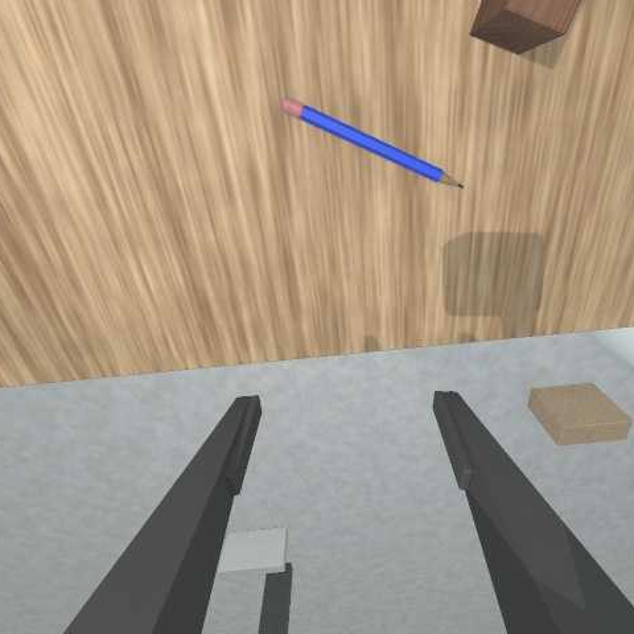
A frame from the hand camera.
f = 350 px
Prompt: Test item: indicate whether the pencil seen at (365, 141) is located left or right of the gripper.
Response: Right.

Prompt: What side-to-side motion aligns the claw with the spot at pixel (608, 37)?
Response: Right 0.173 metres.

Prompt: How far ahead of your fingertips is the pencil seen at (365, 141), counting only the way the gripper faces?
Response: 0.186 metres.

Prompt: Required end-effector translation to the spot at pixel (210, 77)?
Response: Left 0.086 metres / up 0.104 metres / forward 0.191 metres.

